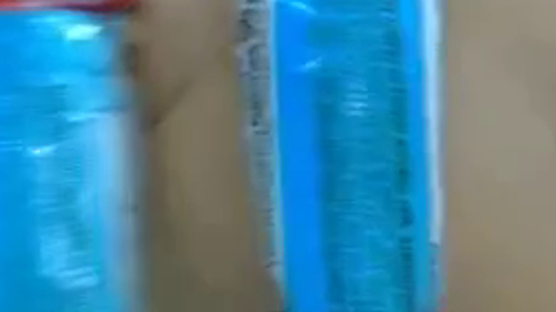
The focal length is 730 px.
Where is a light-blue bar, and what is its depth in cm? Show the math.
Pixel: (344, 100)
Edges: (270, 233), (440, 230)
Apparent span = √((440 - 270)² + (233 - 230)²) = 170 px
Real span ≈ 2.2 cm
Distance = focal length × real span / apparent span = 730 × 2.2 / 170 = 9.4 cm
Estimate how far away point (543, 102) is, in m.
0.112
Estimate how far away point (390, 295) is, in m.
0.089
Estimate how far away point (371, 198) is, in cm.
8.9
